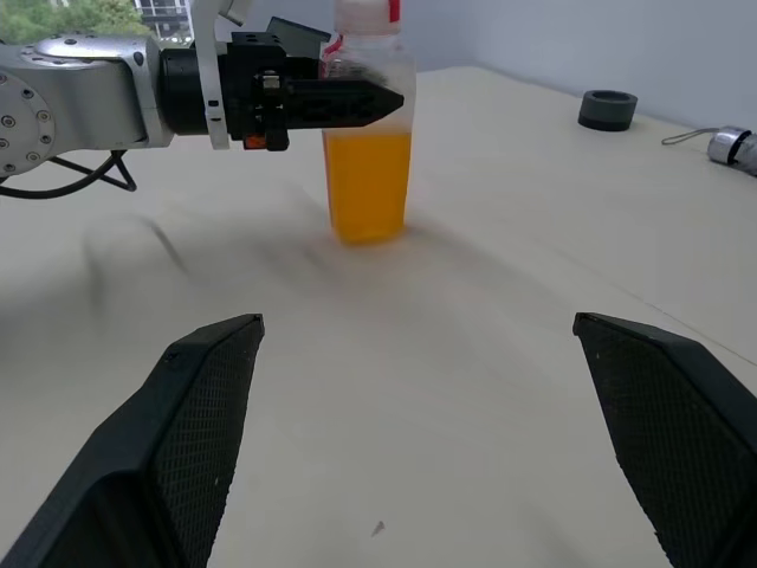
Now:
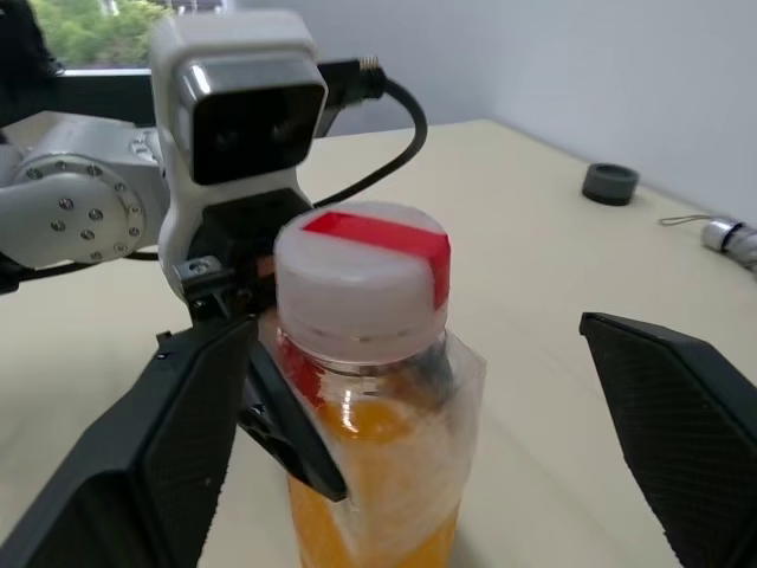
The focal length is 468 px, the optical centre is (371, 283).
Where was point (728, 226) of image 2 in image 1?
[734, 135]
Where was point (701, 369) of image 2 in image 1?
on the gripper
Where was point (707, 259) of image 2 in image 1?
[717, 170]
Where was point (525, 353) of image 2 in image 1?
[556, 265]
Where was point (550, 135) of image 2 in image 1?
[537, 75]
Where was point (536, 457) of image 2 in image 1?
hidden
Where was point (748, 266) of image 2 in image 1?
[755, 175]
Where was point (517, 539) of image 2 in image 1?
[587, 431]
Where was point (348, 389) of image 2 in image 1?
moved
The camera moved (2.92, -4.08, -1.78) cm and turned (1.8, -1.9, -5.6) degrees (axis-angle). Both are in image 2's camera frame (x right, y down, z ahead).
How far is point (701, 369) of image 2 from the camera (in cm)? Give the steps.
In image 1: it moves with the camera, so can't triangulate
Depth by eye: about 7.0 cm
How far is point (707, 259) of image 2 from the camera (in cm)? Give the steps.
In image 1: (717, 170)
Lens distortion: small
With the camera's turn undone = (717, 170) rotated by (-1.8, 1.9, 5.6) degrees = (748, 218)
Shift in x = 748 - 707 = 41 px
Pixels from centre = 748 - 371 = 377 px
Depth = (focal length * move right - pixels from centre * move ahead) / shift = (468 * 2.92 - 377 * (-1.78)) / 41 = (1366.56 - (-671.06)) / 41 = 2037.62 / 41 = 49.7 cm
